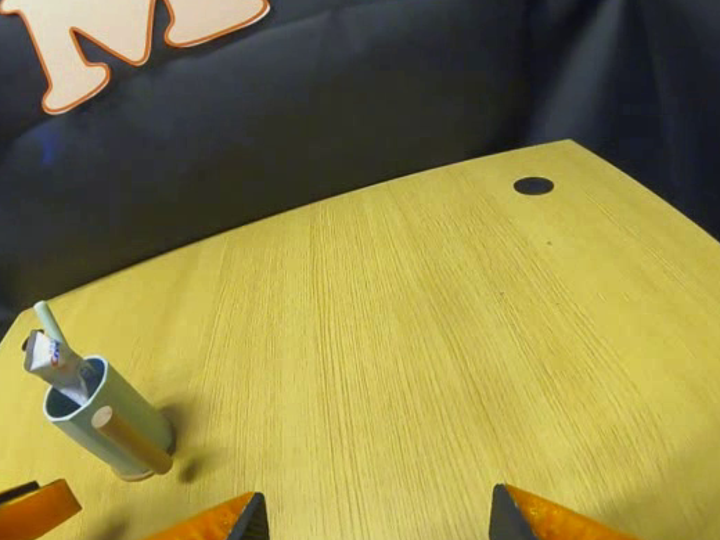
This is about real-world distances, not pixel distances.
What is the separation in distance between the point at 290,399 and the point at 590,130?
0.636 m

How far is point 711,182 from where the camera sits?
1.729ft

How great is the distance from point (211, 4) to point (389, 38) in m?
0.247

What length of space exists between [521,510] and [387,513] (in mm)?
158

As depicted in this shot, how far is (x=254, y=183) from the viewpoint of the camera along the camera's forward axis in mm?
619

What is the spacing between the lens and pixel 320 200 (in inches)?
25.55

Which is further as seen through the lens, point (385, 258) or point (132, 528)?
point (385, 258)

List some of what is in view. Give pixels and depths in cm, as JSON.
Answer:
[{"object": "cup", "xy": [110, 421], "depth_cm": 24.4}]

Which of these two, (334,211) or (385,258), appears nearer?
(385,258)

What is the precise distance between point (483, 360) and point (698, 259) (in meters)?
0.250

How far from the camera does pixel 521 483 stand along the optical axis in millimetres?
230

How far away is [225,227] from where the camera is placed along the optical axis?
65.1 centimetres

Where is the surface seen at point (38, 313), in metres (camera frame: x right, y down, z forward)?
(-0.269, 0.032, 0.298)

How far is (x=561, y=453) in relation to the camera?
238mm

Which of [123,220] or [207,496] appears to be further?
[123,220]

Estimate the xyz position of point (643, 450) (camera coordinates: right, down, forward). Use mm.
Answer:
(180, 125, 217)

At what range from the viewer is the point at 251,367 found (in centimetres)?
39.2

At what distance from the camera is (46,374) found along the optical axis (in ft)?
0.814
